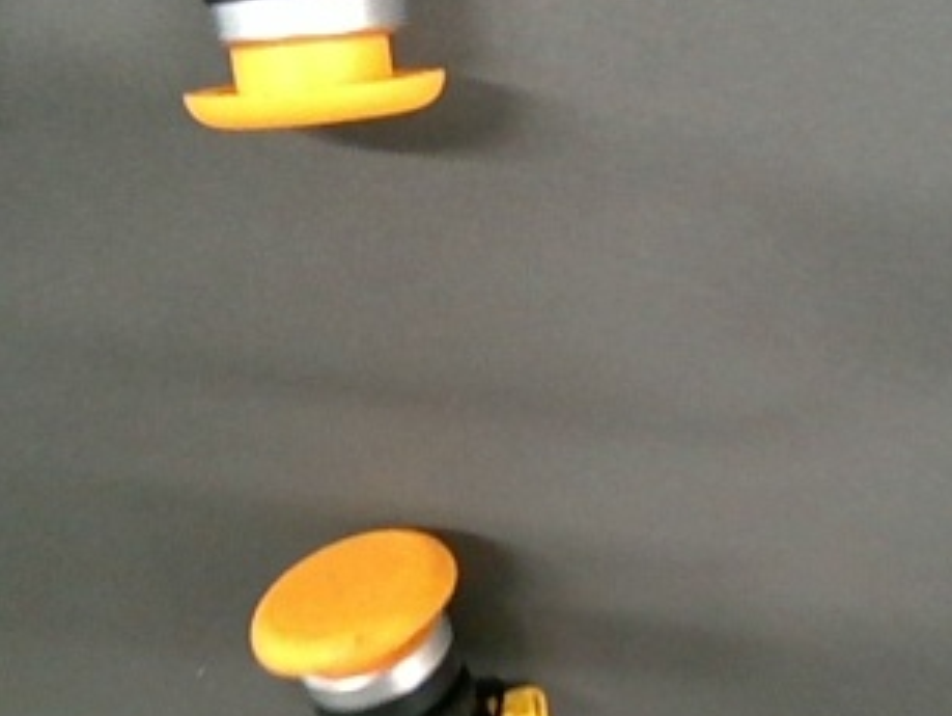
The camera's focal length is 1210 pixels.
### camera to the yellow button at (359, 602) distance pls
21.9 cm.

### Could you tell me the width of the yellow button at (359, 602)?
3.6 cm.

